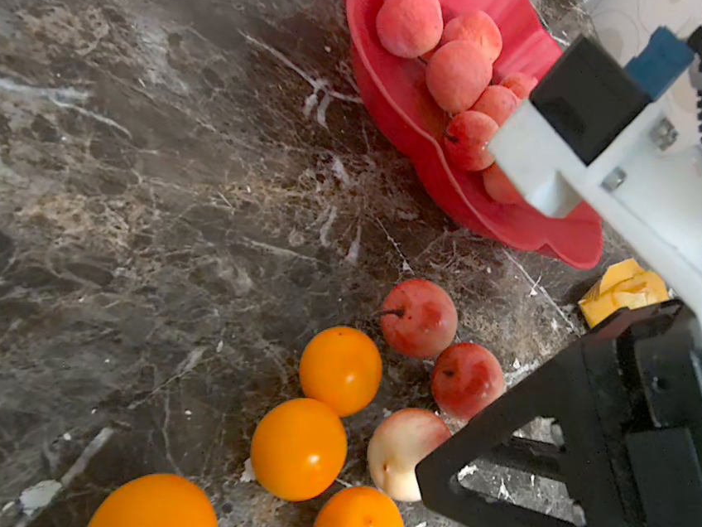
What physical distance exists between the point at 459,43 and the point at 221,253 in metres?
0.214

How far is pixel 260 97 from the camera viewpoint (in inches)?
11.22

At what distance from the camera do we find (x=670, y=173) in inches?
6.06

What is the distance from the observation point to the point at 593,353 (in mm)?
136

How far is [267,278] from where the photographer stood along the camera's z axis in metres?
0.246

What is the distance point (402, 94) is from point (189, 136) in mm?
153

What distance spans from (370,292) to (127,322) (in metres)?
0.111

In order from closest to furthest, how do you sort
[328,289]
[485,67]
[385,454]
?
[385,454] → [328,289] → [485,67]

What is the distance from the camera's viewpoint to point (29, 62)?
22.5 cm

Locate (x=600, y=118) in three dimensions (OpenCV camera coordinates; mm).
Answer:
(74, -40, 155)

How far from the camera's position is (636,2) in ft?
2.408

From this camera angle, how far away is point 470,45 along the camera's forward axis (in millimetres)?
357

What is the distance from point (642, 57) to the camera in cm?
15.5

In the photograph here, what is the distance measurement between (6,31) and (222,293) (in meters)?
0.112

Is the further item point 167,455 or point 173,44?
point 173,44

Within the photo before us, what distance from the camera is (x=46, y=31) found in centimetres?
23.3

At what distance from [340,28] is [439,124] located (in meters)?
0.082

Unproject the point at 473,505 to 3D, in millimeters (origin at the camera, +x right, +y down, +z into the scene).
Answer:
(41, 74, 174)

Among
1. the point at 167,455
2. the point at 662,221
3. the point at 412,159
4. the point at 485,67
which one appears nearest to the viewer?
the point at 662,221

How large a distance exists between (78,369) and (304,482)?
0.255 feet

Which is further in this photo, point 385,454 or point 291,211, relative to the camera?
point 291,211

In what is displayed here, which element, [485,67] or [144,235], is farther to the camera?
[485,67]

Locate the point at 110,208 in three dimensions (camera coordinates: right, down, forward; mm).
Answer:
(-83, -18, 220)
